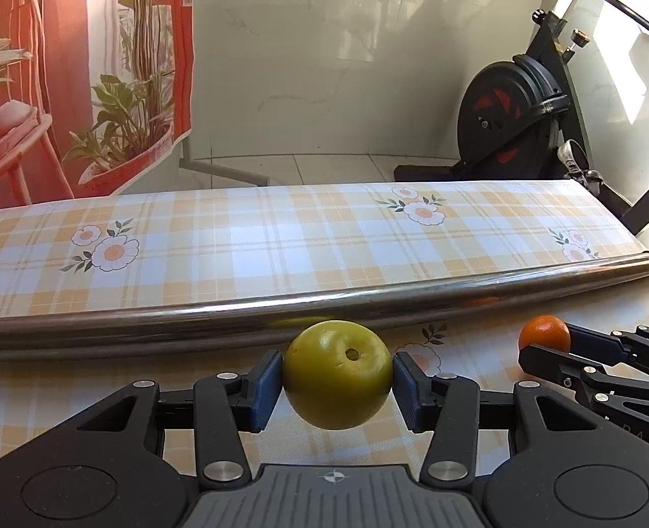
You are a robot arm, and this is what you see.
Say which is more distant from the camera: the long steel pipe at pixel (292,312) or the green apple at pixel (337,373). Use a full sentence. In this photo, of the long steel pipe at pixel (292,312) and the green apple at pixel (337,373), the more distant one is the long steel pipe.
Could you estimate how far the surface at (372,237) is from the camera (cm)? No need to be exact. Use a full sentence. The depth of the surface at (372,237) is 31 cm.
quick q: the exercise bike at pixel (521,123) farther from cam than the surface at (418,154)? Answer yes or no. No
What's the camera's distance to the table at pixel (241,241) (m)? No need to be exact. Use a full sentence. From the lens, the table at pixel (241,241) is about 0.29 m away.
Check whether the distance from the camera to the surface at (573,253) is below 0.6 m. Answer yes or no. Yes
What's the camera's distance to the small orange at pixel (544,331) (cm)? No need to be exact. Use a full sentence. From the viewpoint of this photo, the small orange at pixel (544,331) is 20 cm away.
